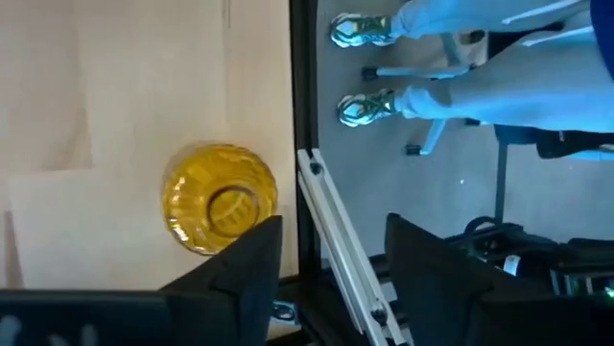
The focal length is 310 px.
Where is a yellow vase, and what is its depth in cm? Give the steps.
Location: (220, 198)
Edge pixels: (166, 223), (261, 160)
Span in the image = √((261 − 166)² + (223 − 160)²) = 114 px
Physical span ≈ 5.7 cm
Depth = focal length × physical span ÷ span in the image = 310 × 5.7 ÷ 114 = 15.5 cm
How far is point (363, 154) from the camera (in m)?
1.287
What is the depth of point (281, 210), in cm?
26.0
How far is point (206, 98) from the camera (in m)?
0.224
